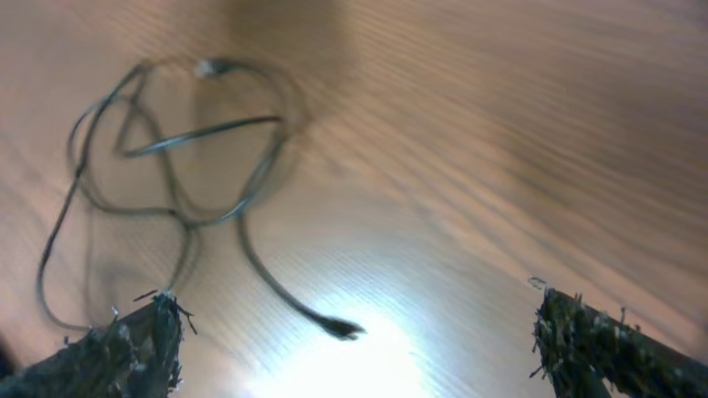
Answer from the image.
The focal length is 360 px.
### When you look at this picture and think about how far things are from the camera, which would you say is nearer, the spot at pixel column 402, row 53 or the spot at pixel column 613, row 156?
the spot at pixel column 613, row 156

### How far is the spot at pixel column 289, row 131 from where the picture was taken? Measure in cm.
about 31.8 centimetres

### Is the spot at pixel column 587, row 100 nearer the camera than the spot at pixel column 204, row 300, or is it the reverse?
the spot at pixel column 587, row 100

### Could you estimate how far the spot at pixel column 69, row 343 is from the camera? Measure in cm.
about 39.2 centimetres

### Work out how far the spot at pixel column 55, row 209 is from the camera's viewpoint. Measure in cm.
about 43.1 centimetres

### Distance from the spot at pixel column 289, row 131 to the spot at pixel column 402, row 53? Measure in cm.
about 11.5 centimetres

